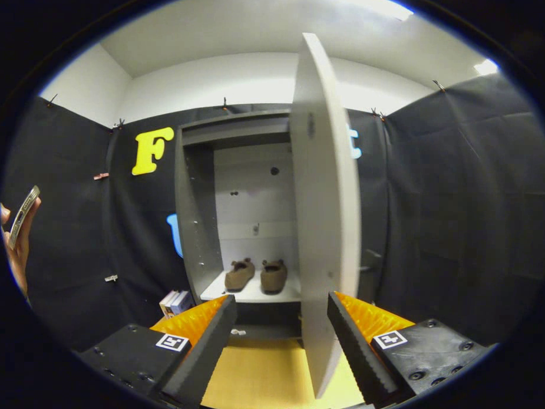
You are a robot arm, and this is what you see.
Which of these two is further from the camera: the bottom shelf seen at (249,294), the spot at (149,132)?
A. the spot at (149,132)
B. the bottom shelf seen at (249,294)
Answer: A
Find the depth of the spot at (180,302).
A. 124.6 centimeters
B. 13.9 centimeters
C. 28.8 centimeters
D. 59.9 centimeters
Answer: D
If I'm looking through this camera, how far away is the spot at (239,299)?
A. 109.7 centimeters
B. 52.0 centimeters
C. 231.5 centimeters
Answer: B
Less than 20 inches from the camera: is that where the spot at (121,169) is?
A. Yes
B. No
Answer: B
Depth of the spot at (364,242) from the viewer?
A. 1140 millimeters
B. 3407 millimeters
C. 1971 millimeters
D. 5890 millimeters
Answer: A
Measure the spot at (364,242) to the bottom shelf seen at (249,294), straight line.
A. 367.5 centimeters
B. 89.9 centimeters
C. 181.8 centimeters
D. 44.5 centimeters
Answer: B
